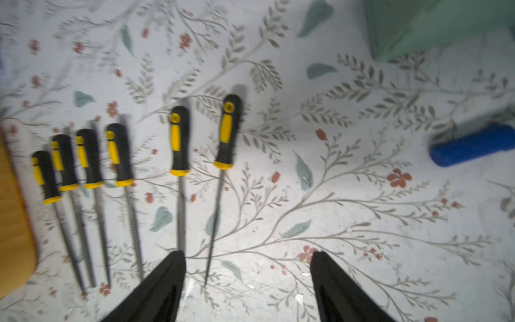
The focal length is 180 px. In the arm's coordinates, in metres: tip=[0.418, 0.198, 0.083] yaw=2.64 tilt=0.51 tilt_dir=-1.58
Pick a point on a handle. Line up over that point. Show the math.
Handle: pixel (231, 111)
Going straight down, the gripper lands at: (271, 215)
Offset right in the image: about -0.033 m
Offset up in the image: about 0.087 m
Image right, in the arm's axes = (cos(yaw), sin(yaw)) = (cos(2.64), sin(2.64)) = (-0.877, 0.481)
Image up, in the arm's axes = (-sin(yaw), cos(yaw)) = (-0.481, -0.877)
Move = offset right * image right + offset up * image up = -0.033 * (-0.877, 0.481) + 0.087 * (-0.481, -0.877) = (-0.013, -0.092) m
Target = tip + move = (0.418, 0.198) + (-0.013, -0.092) = (0.405, 0.106) m
Distance to move = sqrt((-0.013)^2 + (-0.092)^2) = 0.093 m
Lined up before the move (within 0.02 m)? 0.093 >= 0.02, so no
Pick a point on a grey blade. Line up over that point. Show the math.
Grey blade: pixel (133, 222)
Going straight down, the gripper lands at: (271, 215)
Offset right in the image: about -0.155 m
Offset up in the image: about -0.019 m
Image right, in the arm's axes = (cos(yaw), sin(yaw)) = (cos(2.64), sin(2.64)) = (-0.877, 0.481)
Image up, in the arm's axes = (-sin(yaw), cos(yaw)) = (-0.481, -0.877)
Move = offset right * image right + offset up * image up = -0.155 * (-0.877, 0.481) + (-0.019) * (-0.481, -0.877) = (0.145, -0.058) m
Target = tip + move = (0.418, 0.198) + (0.145, -0.058) = (0.563, 0.140) m
Distance to move = sqrt(0.145^2 + (-0.058)^2) = 0.156 m
Lined up before the move (within 0.02 m)? 0.156 >= 0.02, so no
